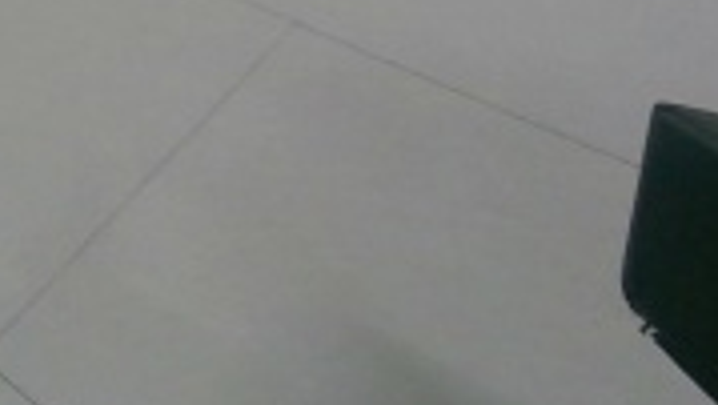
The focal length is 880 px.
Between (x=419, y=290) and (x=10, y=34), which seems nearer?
(x=419, y=290)

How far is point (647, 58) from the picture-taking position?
0.177m

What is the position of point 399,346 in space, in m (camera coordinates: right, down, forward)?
(0.006, 0.022, 0.142)

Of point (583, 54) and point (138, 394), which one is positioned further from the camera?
point (583, 54)

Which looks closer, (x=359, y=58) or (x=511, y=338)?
(x=511, y=338)

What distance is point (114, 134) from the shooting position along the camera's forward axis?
166 millimetres

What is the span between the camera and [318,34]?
0.594 ft

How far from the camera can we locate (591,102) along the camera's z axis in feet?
0.559

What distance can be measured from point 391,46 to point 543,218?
0.047 meters

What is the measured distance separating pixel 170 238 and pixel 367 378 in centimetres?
4.2

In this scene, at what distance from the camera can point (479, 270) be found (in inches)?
5.91

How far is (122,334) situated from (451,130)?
2.76 inches

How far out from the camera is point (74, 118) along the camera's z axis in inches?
6.63

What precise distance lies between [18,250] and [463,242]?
0.255ft

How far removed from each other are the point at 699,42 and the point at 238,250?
0.322ft

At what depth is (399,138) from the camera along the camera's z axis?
16.5cm

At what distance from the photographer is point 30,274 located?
14.8 centimetres

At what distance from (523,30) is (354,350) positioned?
0.078 metres

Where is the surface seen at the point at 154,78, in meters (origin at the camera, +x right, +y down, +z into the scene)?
(-0.042, -0.025, 0.175)

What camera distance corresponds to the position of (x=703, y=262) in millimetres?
92

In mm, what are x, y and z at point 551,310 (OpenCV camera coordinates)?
(29, 16, 146)
